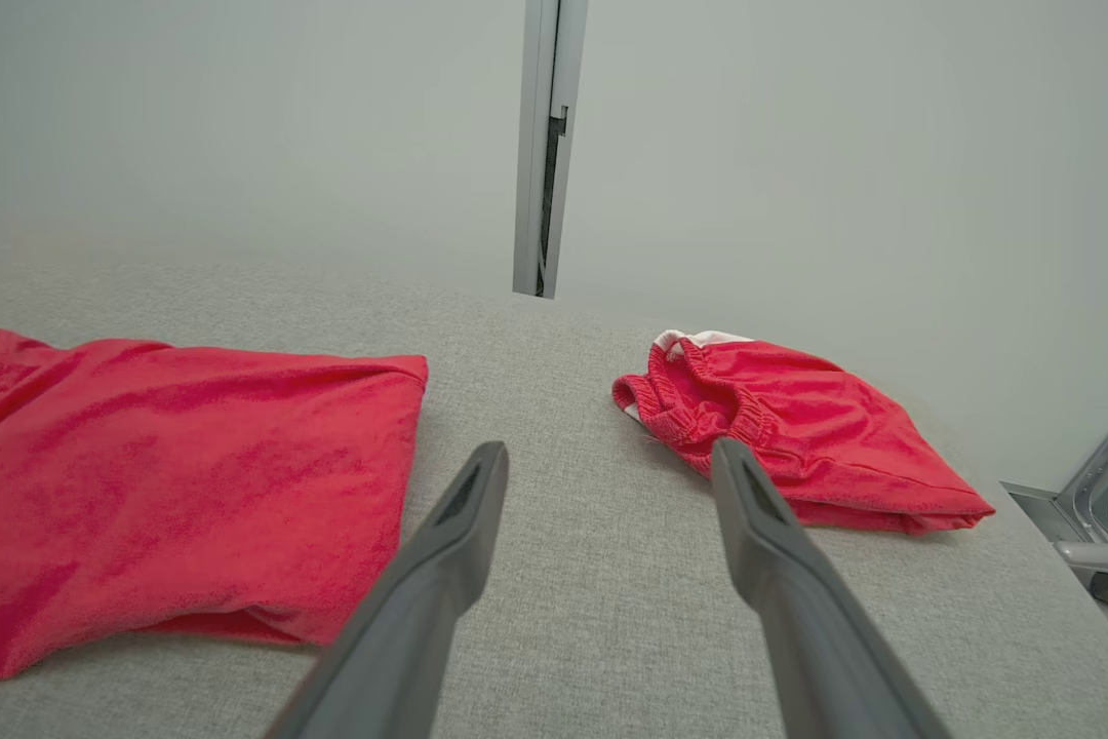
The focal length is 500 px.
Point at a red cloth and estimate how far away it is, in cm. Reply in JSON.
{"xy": [855, 468], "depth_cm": 25.2}
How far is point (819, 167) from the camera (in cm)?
53.4
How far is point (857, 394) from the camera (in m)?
0.32
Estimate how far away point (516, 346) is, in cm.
34.4
